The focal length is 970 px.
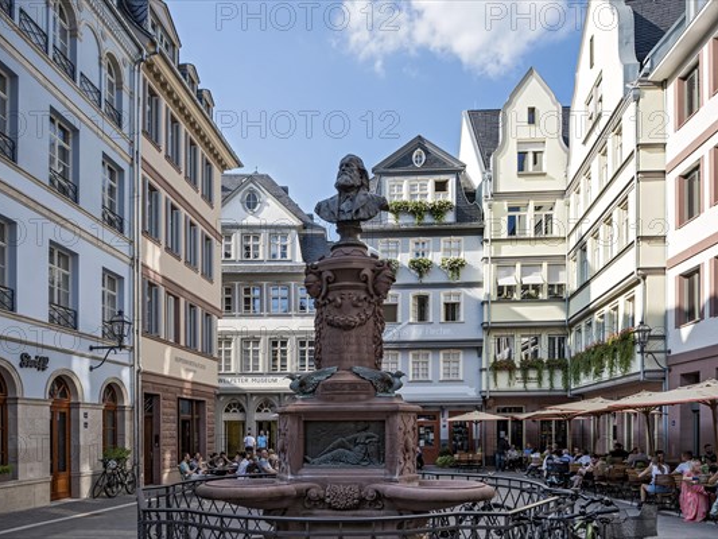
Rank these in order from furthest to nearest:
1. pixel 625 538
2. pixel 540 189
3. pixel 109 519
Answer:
pixel 540 189 → pixel 109 519 → pixel 625 538

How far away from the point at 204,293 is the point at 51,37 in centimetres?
1648

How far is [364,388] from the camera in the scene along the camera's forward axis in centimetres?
1249

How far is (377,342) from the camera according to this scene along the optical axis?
13184 mm

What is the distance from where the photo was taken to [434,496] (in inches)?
433

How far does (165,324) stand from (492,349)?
19969mm

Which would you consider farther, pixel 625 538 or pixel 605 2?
pixel 605 2

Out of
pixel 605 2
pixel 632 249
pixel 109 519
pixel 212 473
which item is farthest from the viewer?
pixel 605 2

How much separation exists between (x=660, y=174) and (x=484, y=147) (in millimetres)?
21121

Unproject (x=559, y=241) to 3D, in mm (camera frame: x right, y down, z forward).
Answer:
(9615, -1323, 46430)

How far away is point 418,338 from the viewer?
48288 millimetres

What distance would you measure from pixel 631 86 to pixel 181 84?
48.6ft

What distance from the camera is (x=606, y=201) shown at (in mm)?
35673

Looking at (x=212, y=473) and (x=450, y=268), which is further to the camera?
(x=450, y=268)

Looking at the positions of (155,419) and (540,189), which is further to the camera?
(540,189)

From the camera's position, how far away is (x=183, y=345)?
112 feet

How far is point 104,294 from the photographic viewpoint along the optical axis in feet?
88.6

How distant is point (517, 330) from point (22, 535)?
3363 cm

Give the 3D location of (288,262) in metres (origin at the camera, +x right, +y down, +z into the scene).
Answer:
(-3.75, -0.40, 51.68)

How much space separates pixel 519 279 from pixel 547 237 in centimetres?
243

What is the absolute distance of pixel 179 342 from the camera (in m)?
33.7

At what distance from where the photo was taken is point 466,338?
4797 cm

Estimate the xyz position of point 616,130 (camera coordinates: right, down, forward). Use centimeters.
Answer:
(894, -485, 3370)
